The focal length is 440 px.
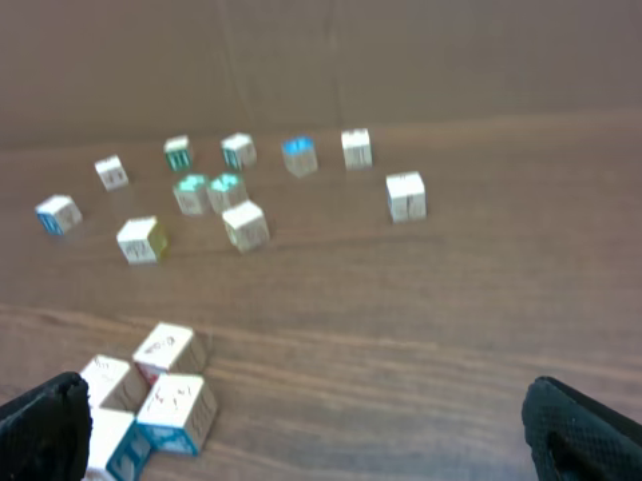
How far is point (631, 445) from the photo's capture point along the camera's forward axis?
65 millimetres

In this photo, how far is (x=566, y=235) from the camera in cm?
34.2

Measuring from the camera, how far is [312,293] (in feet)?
1.116

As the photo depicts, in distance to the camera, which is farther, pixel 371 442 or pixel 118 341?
pixel 118 341

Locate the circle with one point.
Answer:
[147, 393]

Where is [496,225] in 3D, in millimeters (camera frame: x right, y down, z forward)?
(149, -13, 369)

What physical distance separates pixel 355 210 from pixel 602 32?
1.111 feet

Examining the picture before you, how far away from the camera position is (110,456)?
224mm

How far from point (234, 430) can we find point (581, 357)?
0.682 ft

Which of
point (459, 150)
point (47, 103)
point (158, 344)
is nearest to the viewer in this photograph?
point (158, 344)

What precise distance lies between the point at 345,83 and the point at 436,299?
1.209 feet

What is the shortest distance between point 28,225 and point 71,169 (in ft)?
0.556

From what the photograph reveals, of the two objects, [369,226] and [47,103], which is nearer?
[369,226]

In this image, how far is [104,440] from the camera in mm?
231

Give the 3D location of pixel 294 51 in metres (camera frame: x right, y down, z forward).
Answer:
(-0.035, -0.250, 0.569)

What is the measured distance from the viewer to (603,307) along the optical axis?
0.279 meters

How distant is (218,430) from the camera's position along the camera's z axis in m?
0.257

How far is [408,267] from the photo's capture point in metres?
0.346
